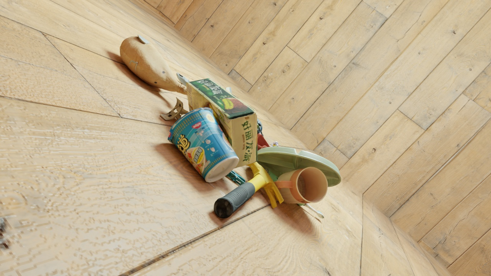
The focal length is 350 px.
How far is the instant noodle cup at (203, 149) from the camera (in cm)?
63.5
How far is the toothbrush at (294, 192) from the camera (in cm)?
94.9
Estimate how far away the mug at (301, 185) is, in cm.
83.3
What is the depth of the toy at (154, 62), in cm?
89.4
